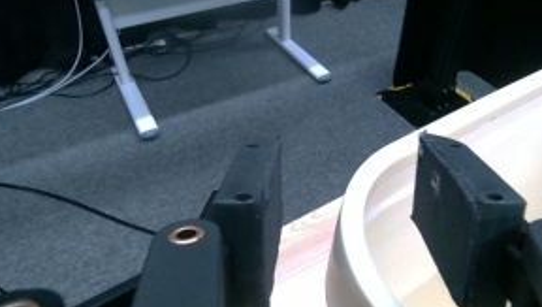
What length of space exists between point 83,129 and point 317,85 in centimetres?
91.5

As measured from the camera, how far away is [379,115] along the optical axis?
1569 millimetres

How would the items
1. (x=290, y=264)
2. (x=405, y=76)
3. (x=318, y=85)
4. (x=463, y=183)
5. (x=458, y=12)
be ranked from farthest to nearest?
(x=318, y=85)
(x=405, y=76)
(x=458, y=12)
(x=290, y=264)
(x=463, y=183)

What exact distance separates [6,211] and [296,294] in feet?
3.970

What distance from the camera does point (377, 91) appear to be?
5.526 ft

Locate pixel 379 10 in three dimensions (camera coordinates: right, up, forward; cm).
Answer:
(61.0, 80.5, 223.4)

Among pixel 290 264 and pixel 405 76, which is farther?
pixel 405 76

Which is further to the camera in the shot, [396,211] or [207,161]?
[207,161]

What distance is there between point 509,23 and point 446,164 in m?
1.459

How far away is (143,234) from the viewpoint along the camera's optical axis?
1.223 m

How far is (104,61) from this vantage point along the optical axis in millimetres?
1796

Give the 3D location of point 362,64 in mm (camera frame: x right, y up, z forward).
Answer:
(419, 404, 1829)

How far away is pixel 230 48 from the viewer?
1947mm

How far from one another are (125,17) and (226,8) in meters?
0.603

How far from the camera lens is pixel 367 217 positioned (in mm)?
111

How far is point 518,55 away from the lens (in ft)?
4.199

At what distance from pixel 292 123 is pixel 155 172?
0.521 meters

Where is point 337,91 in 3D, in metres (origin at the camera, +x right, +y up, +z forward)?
(0.282, 0.260, 1.690)

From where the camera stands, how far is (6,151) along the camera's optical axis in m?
1.486

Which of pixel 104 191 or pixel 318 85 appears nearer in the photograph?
pixel 104 191

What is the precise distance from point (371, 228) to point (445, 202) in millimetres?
45

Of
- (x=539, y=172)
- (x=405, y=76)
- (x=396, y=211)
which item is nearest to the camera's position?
(x=396, y=211)

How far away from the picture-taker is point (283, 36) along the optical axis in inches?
75.27
